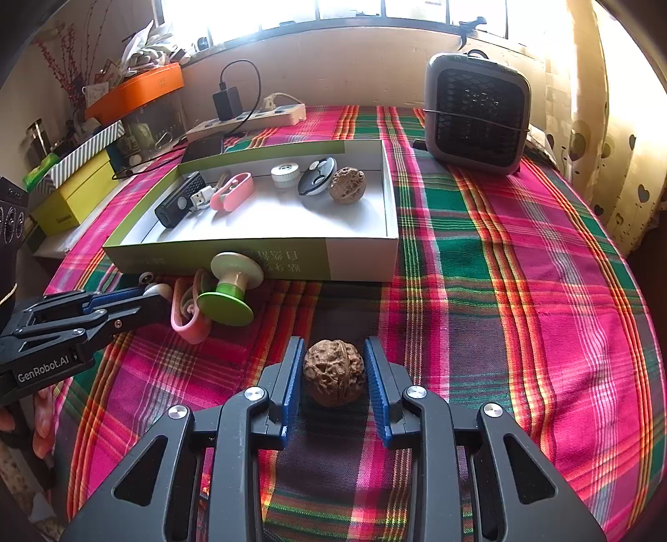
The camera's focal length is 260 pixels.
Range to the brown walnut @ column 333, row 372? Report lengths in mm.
100 mm

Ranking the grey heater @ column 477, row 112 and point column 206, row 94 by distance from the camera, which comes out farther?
point column 206, row 94

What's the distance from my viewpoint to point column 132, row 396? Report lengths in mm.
114 mm

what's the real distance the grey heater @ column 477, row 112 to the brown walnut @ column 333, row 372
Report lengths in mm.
267 mm

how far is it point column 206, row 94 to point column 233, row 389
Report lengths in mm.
694 mm

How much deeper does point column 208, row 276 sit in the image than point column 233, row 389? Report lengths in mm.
41 mm

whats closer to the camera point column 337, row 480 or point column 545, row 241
point column 337, row 480

